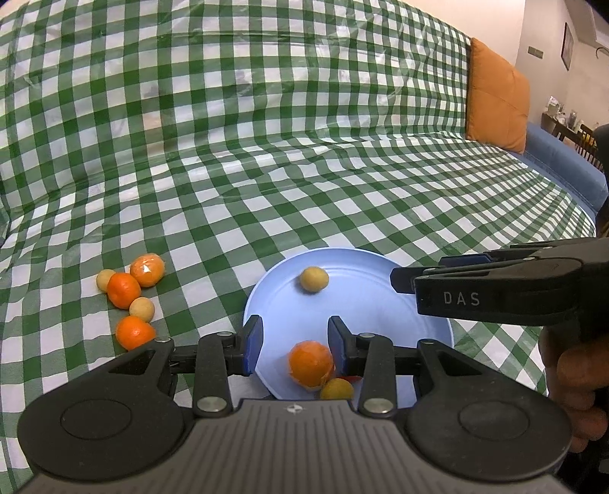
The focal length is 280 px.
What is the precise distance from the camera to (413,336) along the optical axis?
0.855ft

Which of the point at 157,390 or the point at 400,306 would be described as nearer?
the point at 157,390

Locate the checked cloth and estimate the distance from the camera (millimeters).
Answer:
(343, 190), 450 millimeters

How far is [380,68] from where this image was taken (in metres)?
0.594

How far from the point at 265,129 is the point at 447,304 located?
53.6 centimetres

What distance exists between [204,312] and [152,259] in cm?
8.4

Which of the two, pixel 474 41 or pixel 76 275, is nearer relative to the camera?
pixel 76 275

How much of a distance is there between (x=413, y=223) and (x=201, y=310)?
13.09 inches

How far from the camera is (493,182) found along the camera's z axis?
61.2cm

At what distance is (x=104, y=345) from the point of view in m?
0.218

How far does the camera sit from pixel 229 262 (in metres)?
0.319

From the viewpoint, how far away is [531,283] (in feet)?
0.260

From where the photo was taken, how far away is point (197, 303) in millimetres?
277

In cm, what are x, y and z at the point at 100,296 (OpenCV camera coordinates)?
(-21.8, 4.8, 25.7)

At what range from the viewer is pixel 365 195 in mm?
452

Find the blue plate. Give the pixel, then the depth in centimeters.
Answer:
[381, 274], 31.2 centimeters

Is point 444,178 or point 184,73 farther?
point 444,178

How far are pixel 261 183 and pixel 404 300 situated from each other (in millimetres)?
282

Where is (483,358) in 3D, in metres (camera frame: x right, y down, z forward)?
(0.202, 0.114, 0.243)
